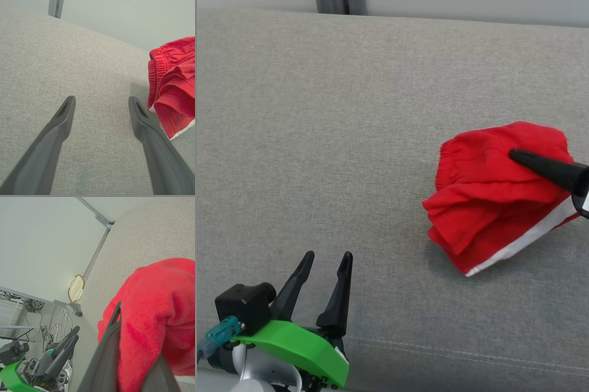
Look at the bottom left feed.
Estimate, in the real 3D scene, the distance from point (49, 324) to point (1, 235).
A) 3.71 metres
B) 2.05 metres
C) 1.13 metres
C) 1.13 metres

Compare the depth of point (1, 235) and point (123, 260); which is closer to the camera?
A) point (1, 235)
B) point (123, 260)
B) point (123, 260)

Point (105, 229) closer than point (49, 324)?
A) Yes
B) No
A) Yes

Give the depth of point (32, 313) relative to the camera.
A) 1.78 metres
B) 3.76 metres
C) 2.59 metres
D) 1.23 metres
C) 2.59 metres

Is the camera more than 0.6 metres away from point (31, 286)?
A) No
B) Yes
B) Yes

